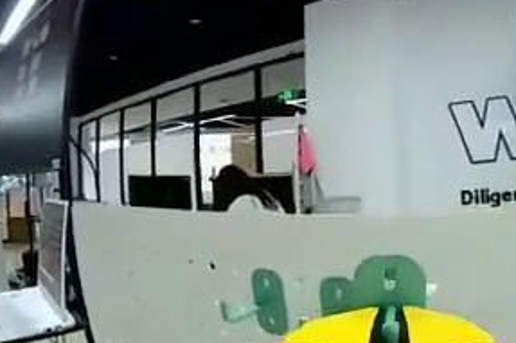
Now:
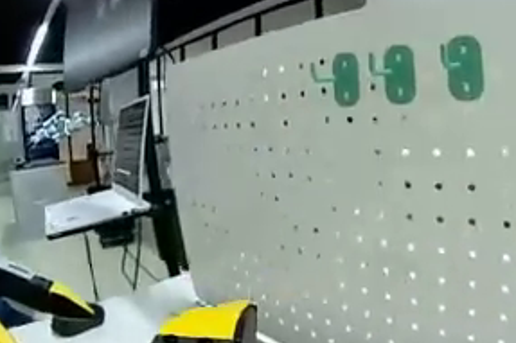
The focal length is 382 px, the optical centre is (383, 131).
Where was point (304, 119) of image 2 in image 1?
[224, 330]
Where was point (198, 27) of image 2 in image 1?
[138, 93]
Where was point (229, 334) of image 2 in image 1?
on the gripper
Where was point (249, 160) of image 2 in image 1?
out of view
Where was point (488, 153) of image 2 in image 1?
out of view
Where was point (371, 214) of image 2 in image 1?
out of view
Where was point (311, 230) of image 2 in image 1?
out of view
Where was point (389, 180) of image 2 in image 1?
out of view
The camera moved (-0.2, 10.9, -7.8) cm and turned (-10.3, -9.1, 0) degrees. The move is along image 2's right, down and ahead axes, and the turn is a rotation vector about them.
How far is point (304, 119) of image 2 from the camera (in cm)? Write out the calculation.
In image 1: (224, 330)
Lens distortion: too large to triangulate
Depth by eye ≈ 34.2 cm
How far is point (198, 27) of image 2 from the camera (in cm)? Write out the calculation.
In image 1: (138, 93)
Lens distortion: too large to triangulate
Depth by eye ≈ 472.9 cm
